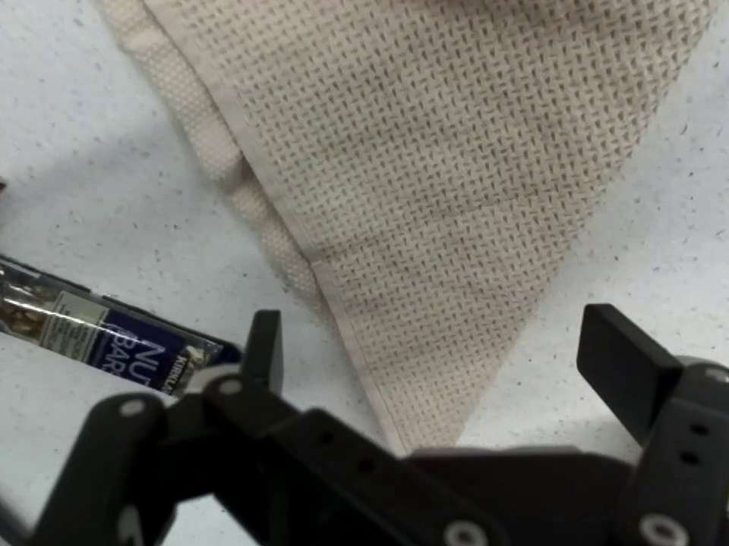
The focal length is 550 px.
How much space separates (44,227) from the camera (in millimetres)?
247

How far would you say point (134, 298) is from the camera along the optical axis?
0.884 feet

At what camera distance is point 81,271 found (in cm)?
26.0

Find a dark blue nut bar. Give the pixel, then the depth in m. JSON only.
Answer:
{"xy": [79, 319], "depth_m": 0.255}

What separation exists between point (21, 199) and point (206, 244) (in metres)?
0.08

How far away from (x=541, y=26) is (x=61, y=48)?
182mm

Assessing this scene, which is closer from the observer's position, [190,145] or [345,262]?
[190,145]

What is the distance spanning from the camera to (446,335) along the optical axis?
282 mm

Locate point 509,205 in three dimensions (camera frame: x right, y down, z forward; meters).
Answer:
(0.062, -0.029, 0.243)

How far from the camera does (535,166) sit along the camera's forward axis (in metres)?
0.23

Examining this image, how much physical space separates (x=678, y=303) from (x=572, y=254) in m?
0.06

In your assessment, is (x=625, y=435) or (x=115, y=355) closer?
(x=115, y=355)

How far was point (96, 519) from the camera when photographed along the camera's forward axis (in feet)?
0.25

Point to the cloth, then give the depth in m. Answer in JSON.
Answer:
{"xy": [428, 190], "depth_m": 0.241}

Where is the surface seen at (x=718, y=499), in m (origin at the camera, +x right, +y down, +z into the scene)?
(0.047, 0.030, 0.077)

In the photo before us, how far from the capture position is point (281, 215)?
240 mm

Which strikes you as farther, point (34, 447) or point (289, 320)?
point (34, 447)

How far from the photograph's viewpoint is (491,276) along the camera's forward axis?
26.3cm

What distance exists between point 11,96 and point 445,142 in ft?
0.58
